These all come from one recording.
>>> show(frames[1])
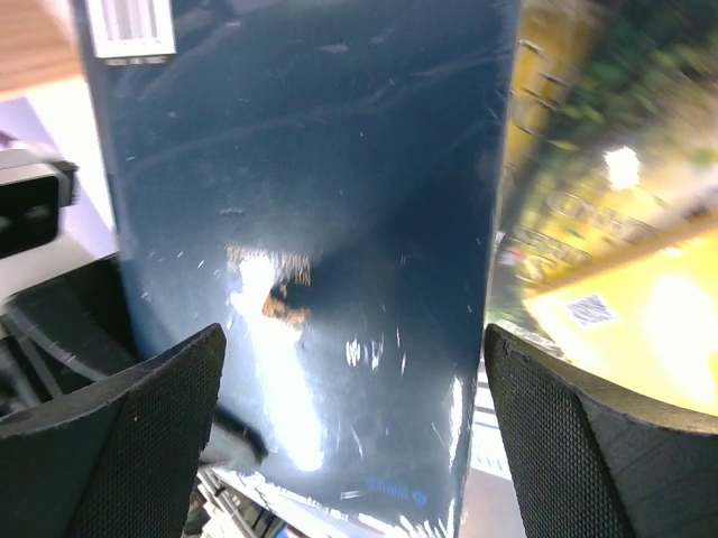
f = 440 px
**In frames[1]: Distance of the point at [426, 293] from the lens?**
approximately 126mm

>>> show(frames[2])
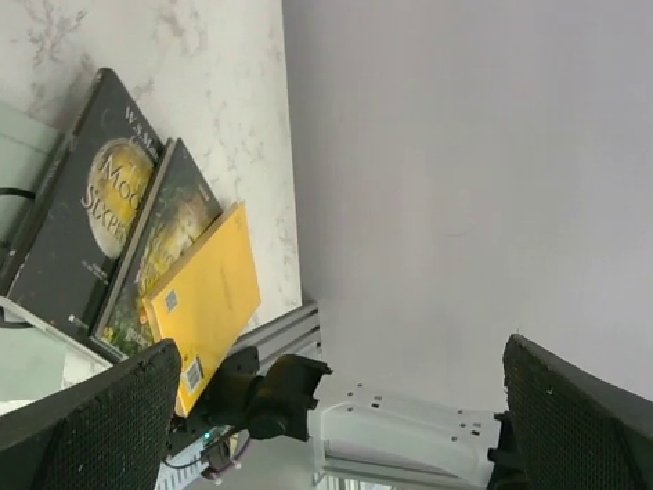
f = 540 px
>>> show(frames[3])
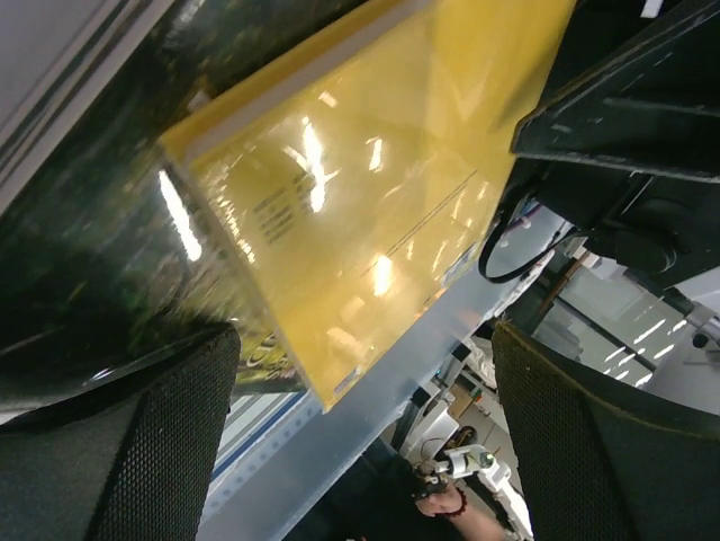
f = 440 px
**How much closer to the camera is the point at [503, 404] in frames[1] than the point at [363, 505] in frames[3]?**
900mm

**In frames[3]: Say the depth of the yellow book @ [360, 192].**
approximately 128mm

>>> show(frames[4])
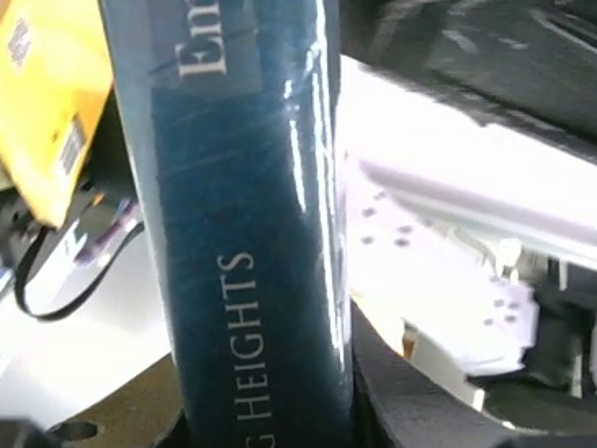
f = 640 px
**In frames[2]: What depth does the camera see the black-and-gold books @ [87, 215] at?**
approximately 444mm

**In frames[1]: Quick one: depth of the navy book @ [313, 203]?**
approximately 134mm

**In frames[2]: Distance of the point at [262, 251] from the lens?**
approximately 768mm

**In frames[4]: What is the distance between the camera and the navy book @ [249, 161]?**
approximately 67mm

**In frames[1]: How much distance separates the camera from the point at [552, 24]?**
approximately 174mm

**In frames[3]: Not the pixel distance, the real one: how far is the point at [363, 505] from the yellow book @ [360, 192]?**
approximately 1065mm

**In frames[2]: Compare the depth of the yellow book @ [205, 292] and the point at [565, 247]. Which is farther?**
the point at [565, 247]

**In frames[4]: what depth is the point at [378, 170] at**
approximately 764mm

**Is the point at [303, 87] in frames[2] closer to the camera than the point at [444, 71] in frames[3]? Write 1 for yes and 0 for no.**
0

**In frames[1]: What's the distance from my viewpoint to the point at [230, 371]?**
approximately 173mm

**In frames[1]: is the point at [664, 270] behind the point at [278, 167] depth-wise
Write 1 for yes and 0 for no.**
1

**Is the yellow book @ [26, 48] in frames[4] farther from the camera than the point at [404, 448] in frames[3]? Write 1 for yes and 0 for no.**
0

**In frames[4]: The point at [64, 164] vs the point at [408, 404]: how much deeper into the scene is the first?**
approximately 239mm

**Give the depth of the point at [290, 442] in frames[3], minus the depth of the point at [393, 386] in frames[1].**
208mm

